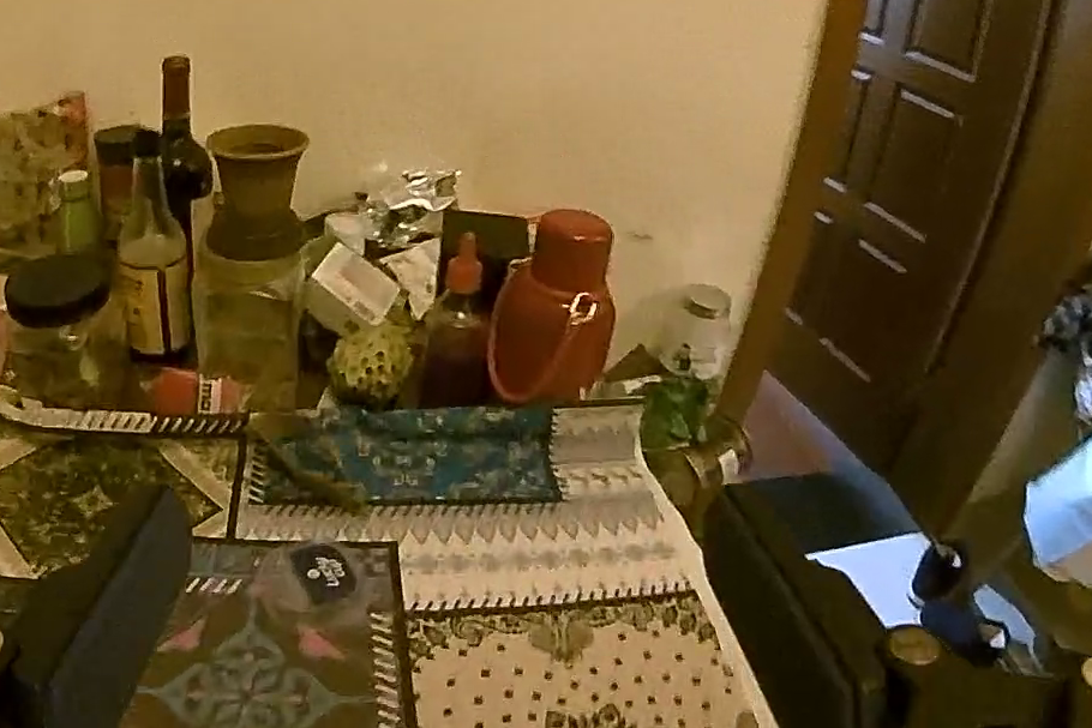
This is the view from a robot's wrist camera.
Leave the rightmost of the two items and take the other. Which one gets taken, the red flask or the small dark round packet at (327, 575)?
a. the red flask
b. the small dark round packet

b.

Is the small dark round packet at (327, 575) less or more of a hazard to an arm working on the right side of the view than to one on the left?
a. more
b. less

b.

